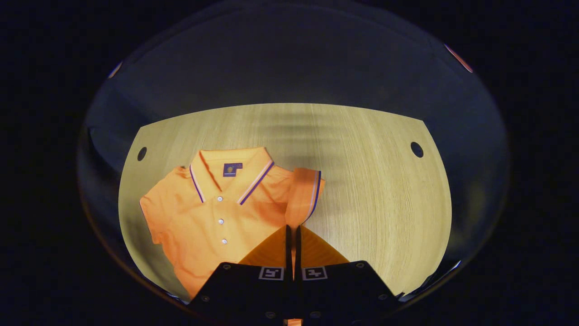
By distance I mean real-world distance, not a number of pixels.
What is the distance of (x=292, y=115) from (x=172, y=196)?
365 millimetres

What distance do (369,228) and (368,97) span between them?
356 mm

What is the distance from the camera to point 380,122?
1.128ft

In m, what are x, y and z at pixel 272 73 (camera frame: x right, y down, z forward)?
(-0.036, -0.221, 0.244)

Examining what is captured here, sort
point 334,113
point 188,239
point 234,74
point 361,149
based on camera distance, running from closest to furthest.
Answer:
point 188,239 < point 234,74 < point 361,149 < point 334,113

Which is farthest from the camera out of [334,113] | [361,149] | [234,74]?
[334,113]

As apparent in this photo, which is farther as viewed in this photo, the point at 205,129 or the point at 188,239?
the point at 205,129

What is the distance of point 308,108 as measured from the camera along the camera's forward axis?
354 mm

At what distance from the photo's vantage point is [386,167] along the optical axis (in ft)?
0.945

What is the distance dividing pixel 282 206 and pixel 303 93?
0.297 m

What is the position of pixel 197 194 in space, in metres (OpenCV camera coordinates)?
(-0.186, 0.064, 0.247)

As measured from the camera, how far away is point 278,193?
0.260m

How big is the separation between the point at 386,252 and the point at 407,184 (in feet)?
0.624

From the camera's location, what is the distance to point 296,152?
301mm

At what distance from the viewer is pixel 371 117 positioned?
35.0cm

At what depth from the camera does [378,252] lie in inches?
8.20

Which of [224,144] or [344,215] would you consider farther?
[224,144]

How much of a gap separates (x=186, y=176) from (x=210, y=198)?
92 mm

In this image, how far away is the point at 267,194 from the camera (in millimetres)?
258

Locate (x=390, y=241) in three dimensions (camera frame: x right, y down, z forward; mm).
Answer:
(214, 181, 216)

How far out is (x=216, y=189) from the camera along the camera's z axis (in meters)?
0.254

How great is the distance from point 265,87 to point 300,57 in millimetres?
122

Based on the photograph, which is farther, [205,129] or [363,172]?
[205,129]
